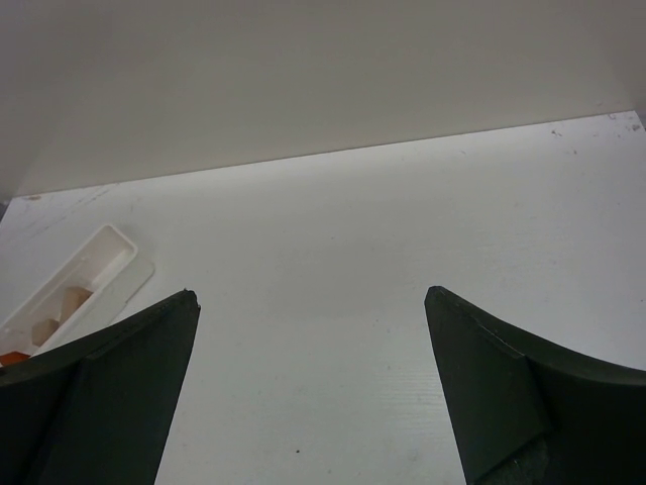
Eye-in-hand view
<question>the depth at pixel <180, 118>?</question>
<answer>The camera is 59.3 cm from pixel <180, 118>.</answer>
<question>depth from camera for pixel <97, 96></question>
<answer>It's 56.0 cm away.</answer>
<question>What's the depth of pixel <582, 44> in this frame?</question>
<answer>Maybe 48.0 cm.</answer>
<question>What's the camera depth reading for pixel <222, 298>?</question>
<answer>Close to 56.4 cm.</answer>
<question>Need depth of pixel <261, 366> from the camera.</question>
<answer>Its depth is about 50.3 cm.</answer>
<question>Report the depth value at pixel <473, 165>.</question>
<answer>It's about 57.7 cm away.</answer>
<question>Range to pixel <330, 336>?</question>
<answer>It's 50.2 cm away.</answer>
